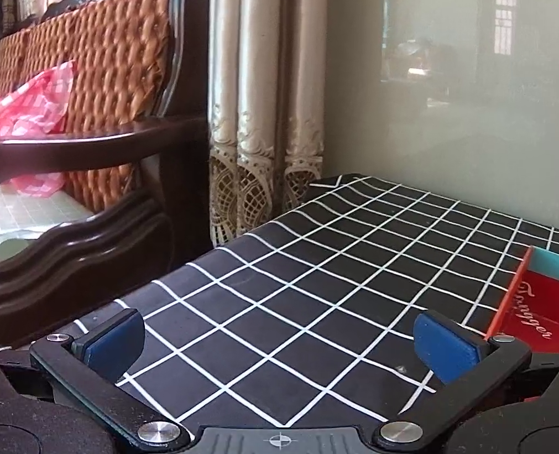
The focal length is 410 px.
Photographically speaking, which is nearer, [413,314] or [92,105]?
[413,314]

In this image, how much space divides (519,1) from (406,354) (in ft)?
1.51

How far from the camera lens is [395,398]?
0.22m

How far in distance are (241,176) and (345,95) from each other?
0.684ft

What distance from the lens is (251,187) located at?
0.59 meters

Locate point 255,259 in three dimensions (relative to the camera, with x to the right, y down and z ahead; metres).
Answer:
(-0.021, 0.029, 0.366)

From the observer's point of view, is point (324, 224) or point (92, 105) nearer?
point (324, 224)

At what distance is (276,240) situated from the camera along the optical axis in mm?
402

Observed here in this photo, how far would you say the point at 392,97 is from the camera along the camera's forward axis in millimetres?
569

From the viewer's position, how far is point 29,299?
20.10 inches

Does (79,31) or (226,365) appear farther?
(79,31)

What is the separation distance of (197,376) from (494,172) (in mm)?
461

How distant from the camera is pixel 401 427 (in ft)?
0.21

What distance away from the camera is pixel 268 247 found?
1.273 feet

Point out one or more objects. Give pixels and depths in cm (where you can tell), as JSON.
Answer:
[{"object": "dark wooden sofa", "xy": [60, 173]}, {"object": "cloth", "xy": [309, 285], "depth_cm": 33.1}, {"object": "curtain", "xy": [265, 52], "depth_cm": 52.5}]

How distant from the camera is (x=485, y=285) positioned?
33.1 cm

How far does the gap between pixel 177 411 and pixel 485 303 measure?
0.25m

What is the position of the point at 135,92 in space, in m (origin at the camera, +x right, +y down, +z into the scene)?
(-0.260, -0.240, 0.683)
